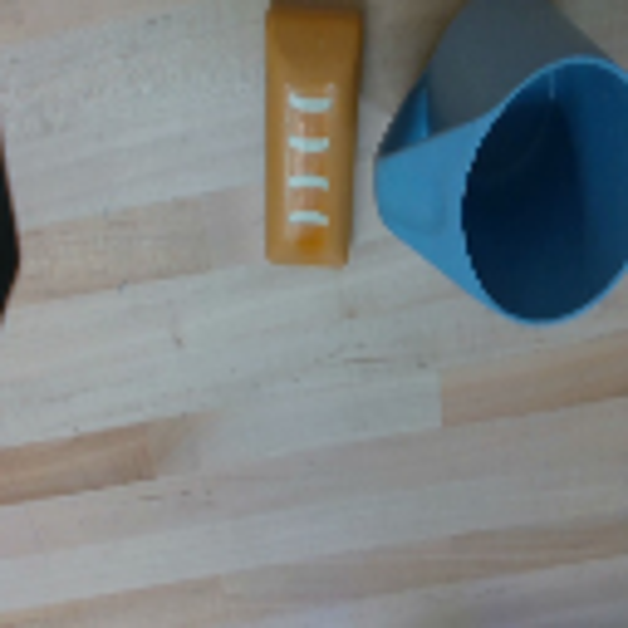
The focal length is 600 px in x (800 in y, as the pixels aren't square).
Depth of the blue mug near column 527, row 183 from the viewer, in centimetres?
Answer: Its depth is about 35.3 cm.
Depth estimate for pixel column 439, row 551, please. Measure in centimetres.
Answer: Roughly 45.7 cm from the viewpoint.
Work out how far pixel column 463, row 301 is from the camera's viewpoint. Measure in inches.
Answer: Pixel column 463, row 301 sits about 15.3 in away.
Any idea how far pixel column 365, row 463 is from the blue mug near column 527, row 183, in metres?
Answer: Looks like 0.179 m.
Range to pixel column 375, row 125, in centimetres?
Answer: 35.6 cm from the camera.
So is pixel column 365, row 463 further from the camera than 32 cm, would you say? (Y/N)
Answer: Y.
